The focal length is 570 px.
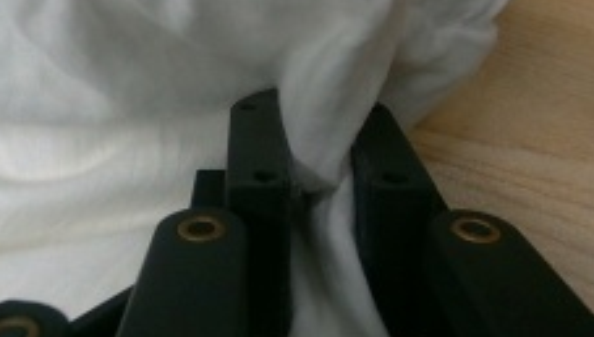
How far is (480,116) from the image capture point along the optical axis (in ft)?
0.378

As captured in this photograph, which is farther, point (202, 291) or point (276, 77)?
point (276, 77)

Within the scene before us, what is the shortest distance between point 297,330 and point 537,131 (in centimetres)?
6.3

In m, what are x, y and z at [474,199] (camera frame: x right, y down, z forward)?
(0.033, 0.006, 0.111)

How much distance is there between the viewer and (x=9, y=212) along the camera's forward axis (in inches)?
3.76

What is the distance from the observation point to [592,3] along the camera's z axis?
122 millimetres

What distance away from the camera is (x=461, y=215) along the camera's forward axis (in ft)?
0.243

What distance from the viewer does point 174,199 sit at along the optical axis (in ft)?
0.310

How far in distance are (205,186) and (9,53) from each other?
0.045 metres

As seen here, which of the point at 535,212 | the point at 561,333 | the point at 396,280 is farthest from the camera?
the point at 535,212

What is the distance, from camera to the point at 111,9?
3.63 inches

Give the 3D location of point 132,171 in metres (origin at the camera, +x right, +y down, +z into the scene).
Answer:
(-0.028, 0.000, 0.094)

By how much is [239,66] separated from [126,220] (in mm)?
32

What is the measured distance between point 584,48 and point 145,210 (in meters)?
0.093

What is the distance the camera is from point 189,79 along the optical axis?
0.094m

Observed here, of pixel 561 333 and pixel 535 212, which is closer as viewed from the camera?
pixel 561 333

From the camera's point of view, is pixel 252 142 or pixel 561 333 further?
pixel 252 142

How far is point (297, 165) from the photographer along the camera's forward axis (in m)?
0.090

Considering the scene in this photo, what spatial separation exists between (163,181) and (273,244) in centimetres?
2.7

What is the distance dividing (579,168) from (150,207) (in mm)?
79

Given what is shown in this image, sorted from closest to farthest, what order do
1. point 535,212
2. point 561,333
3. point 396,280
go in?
point 561,333, point 396,280, point 535,212

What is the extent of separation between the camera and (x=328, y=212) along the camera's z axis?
88 millimetres

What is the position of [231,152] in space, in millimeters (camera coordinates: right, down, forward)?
(-9, -2, 81)
